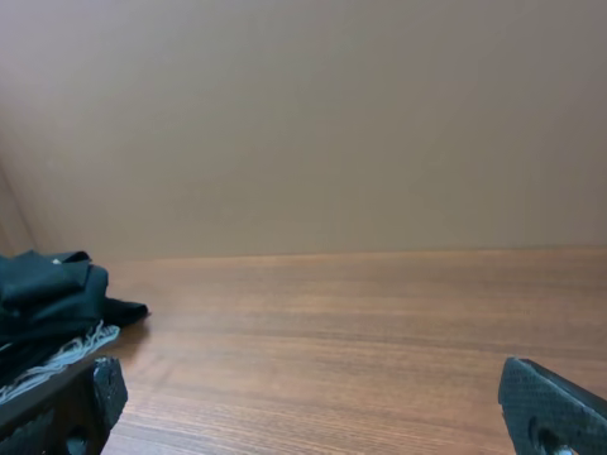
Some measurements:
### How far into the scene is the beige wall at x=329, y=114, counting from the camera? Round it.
23 inches

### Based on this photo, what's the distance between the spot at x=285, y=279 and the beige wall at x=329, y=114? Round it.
10 inches

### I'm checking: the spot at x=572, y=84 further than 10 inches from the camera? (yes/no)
Yes

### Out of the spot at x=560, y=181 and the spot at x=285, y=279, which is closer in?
The spot at x=560, y=181

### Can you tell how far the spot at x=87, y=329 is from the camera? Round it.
21 inches

